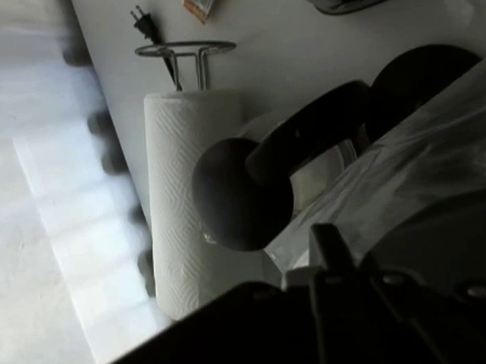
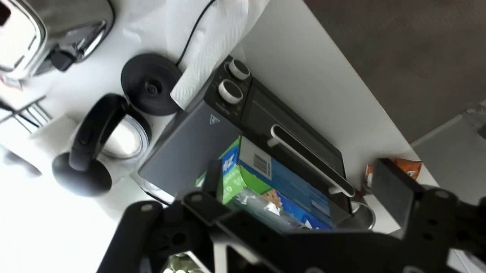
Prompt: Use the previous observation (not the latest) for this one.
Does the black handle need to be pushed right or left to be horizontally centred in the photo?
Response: left

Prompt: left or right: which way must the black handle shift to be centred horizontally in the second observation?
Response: right

